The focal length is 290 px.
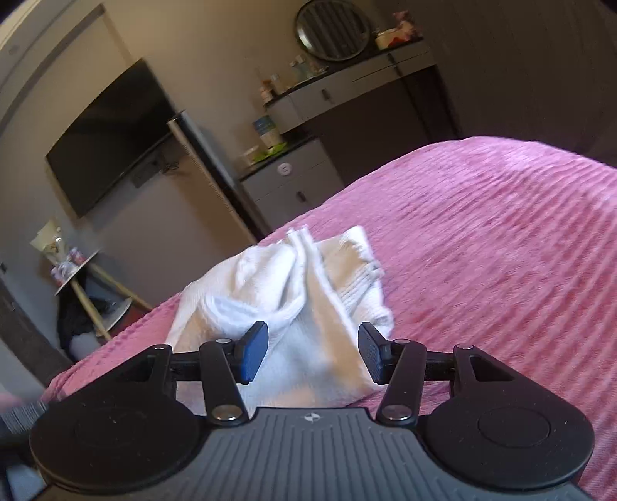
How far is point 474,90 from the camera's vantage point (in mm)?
951

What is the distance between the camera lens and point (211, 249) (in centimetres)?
175.7

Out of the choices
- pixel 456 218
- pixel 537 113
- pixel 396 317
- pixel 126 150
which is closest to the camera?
pixel 396 317

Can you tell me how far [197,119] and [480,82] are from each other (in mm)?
1418

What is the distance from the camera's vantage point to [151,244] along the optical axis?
166.3 centimetres

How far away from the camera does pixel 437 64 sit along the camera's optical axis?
3.437ft

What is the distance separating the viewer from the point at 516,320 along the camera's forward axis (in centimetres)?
14.6

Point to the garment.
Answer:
[300, 308]

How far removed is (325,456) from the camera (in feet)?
0.149

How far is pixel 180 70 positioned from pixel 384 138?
4.067 ft

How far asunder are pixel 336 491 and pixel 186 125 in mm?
1484

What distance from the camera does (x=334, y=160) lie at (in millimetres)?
1457

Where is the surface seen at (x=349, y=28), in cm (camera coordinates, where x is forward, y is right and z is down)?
(118.1, 19.3, -127.3)

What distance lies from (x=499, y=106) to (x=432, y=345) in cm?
120.5

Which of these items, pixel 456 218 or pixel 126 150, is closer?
pixel 456 218

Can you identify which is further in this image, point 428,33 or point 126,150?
point 126,150

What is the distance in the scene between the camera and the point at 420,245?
25.4 centimetres

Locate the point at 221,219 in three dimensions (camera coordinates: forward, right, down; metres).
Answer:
(1.688, -0.566, -0.254)
